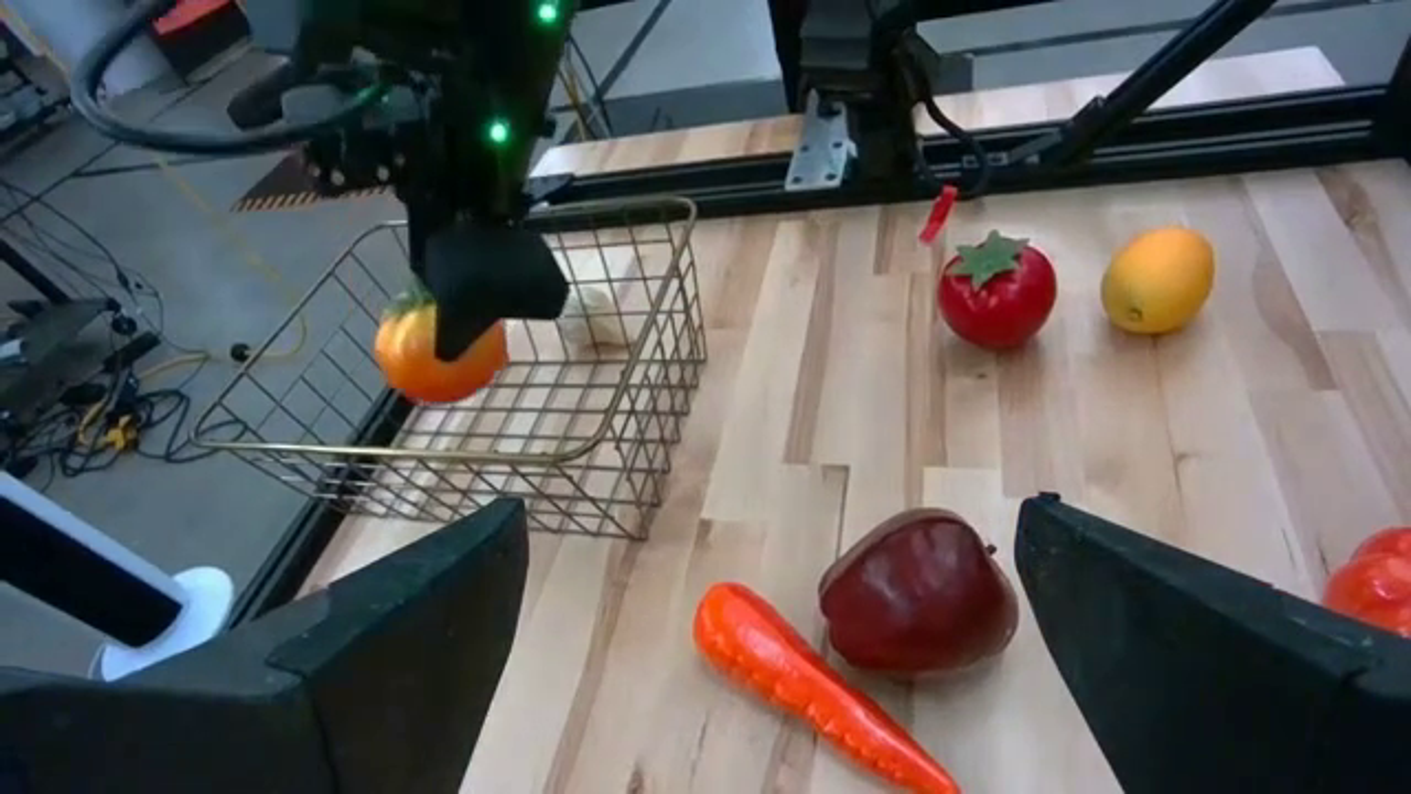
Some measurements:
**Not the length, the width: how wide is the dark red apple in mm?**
81 mm wide.

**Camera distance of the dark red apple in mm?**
Close to 305 mm.

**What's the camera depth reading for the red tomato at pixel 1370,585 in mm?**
Depth: 281 mm.

